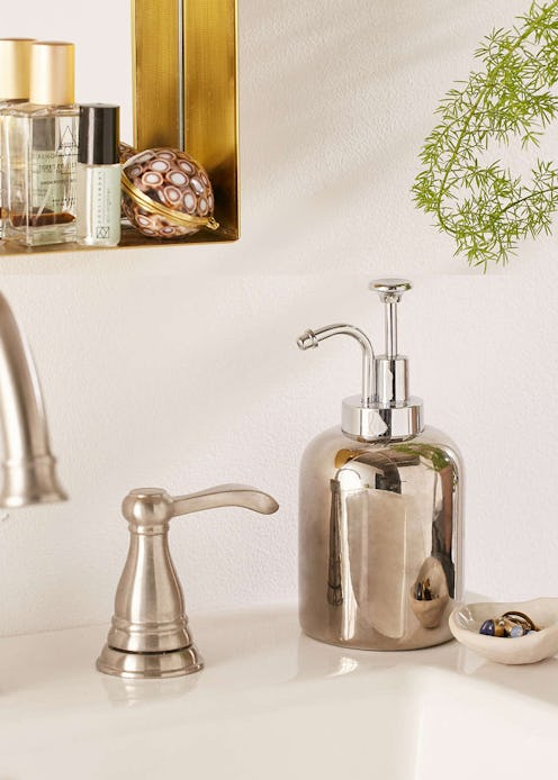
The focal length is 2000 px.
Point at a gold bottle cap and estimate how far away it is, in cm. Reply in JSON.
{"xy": [52, 73], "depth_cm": 108.6}
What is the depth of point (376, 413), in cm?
113.7
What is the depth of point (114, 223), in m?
1.100
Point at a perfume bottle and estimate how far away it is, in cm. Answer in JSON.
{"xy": [98, 175], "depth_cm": 109.0}
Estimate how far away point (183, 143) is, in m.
1.165
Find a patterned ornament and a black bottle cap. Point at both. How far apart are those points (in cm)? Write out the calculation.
Patterned ornament: at (167, 193), depth: about 111.6 cm
Black bottle cap: at (99, 134), depth: about 108.2 cm
Gap across the image: about 4.5 cm
Depth gap = 111.6 - 108.2 = 3.4 cm
Straight-line distance = sqrt(gap across the image^2 + depth gap^2) = sqrt(4.5^2 + 3.4^2) = 5.6 cm
